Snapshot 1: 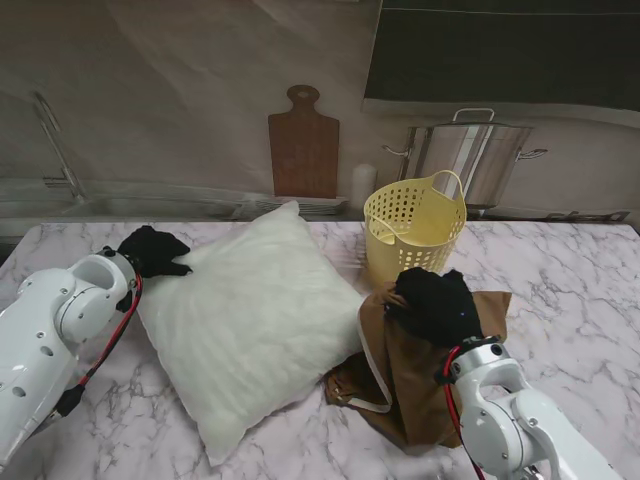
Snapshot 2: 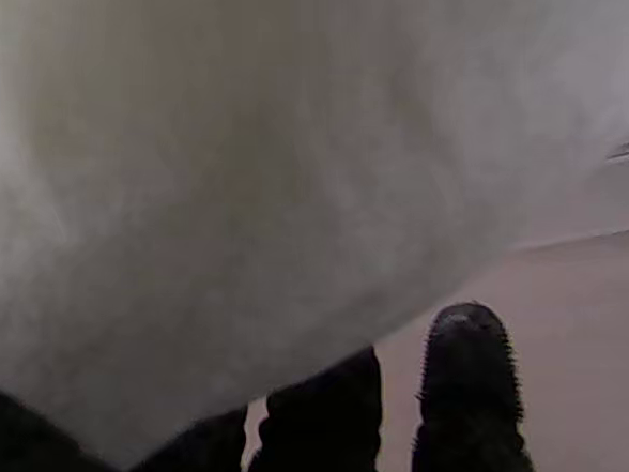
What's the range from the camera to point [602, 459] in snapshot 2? 39.3cm
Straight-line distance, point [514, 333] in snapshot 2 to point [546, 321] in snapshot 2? 2.1cm
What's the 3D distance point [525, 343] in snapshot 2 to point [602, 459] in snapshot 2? 7.6cm
